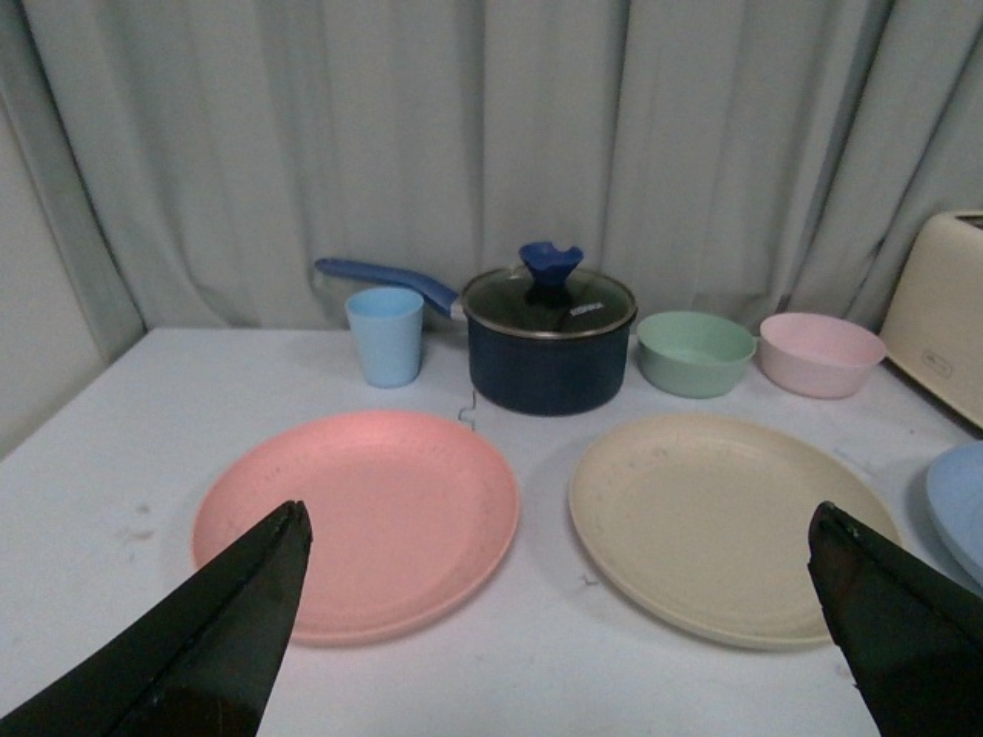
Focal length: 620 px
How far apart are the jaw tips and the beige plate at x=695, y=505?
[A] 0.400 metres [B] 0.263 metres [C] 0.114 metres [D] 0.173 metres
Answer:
A
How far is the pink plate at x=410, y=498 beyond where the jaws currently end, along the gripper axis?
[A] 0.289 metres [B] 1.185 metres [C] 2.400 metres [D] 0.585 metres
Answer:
A
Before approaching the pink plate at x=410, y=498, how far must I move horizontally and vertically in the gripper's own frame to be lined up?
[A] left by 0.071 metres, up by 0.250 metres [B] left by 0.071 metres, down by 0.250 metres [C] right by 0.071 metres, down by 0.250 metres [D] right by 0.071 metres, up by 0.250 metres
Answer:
B
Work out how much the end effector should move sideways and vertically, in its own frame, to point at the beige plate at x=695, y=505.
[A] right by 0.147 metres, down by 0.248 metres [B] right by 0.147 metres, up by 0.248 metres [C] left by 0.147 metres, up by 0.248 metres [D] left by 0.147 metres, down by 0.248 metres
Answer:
A
